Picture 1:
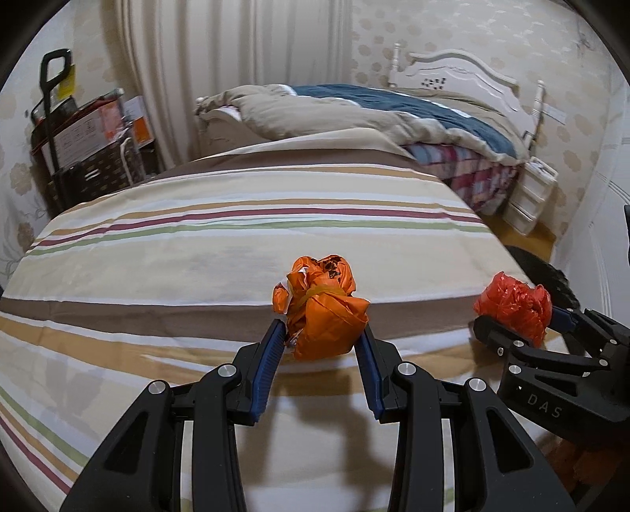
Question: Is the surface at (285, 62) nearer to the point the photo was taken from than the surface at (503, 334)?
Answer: no

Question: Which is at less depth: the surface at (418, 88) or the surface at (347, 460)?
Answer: surface at (347, 460)

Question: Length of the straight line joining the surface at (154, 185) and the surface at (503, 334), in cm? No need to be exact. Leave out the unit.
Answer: 44

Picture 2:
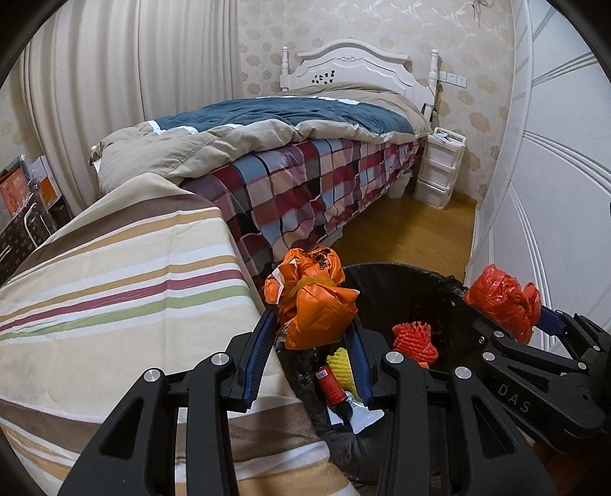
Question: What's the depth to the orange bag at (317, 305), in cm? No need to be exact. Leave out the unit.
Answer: 10

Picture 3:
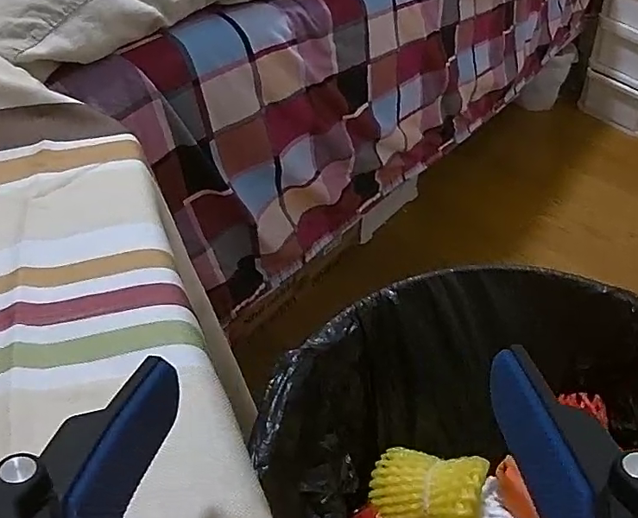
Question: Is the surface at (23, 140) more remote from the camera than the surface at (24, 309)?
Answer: yes

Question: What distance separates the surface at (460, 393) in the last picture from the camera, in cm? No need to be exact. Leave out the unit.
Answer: 31

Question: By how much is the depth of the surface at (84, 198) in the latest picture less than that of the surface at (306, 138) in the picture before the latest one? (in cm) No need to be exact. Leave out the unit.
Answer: 37

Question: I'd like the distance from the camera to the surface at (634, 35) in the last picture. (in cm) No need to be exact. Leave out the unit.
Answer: 133

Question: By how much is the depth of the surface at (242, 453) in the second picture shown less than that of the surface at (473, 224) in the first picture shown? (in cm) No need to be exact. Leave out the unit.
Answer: 16

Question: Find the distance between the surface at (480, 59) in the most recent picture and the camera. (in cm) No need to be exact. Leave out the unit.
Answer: 92

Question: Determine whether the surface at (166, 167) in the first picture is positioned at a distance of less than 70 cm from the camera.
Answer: no

